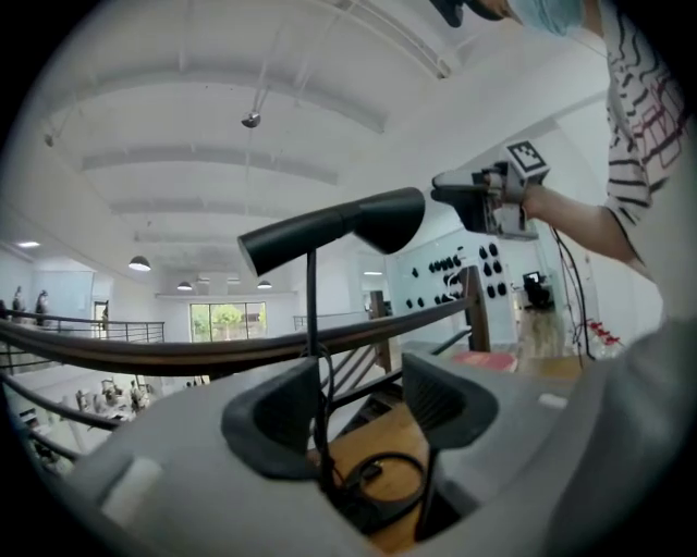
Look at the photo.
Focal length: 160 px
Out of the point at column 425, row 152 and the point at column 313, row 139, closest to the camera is the point at column 425, row 152.
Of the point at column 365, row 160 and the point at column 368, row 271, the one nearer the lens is the point at column 365, row 160.
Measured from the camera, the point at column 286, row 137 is 2.16 m away.
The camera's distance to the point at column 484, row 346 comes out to 1.22 m.
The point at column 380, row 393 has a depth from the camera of 1.83 m.
